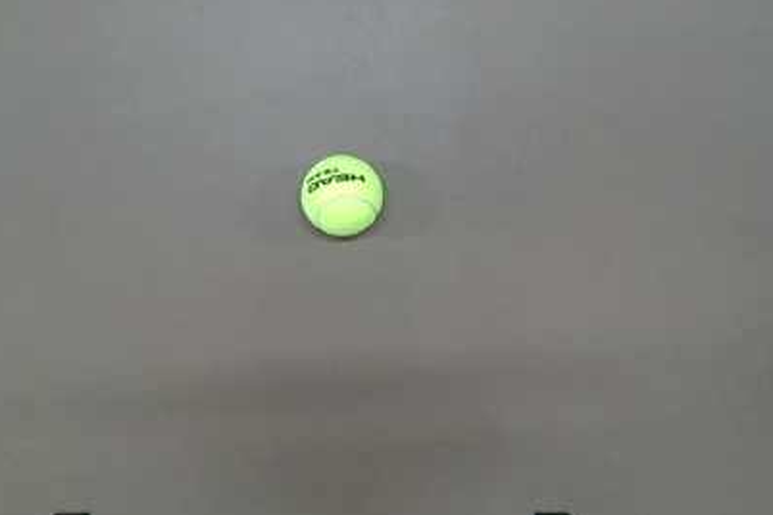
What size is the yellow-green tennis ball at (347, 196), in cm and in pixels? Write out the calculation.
True span ≈ 6.5 cm
Endpoints: (300, 196), (381, 196)
Span in pixels = 381 − 300 = 81 px
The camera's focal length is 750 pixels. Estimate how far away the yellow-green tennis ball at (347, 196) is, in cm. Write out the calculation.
Depth = focal length × true span / span in pixels = 750 × 6.5 / 81 = 60.2 cm
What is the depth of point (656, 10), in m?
0.606
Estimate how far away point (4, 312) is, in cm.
63.2
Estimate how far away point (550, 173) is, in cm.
62.5
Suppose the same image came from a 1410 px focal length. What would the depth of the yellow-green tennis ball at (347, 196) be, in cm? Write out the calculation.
Depth = focal length × true span / span in pixels = 1410 × 6.5 / 81 = 113.1 cm
